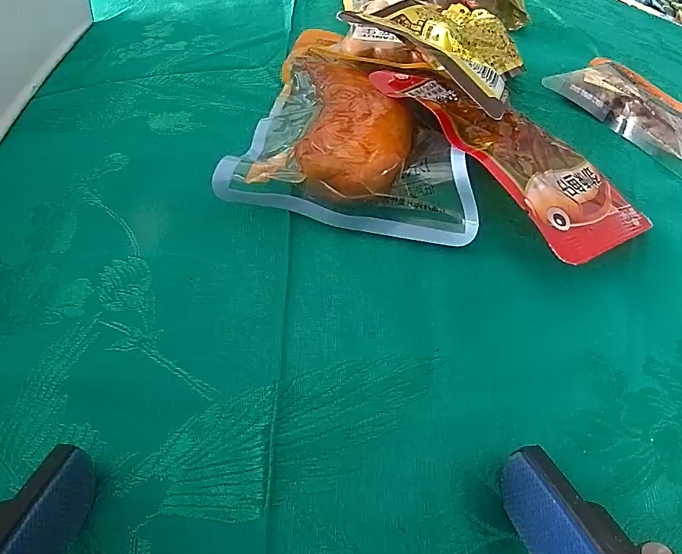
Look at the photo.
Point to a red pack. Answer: <563, 182>
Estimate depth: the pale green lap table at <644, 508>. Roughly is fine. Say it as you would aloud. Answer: Not in the image
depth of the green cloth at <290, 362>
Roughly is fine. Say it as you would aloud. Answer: Thirteen centimetres
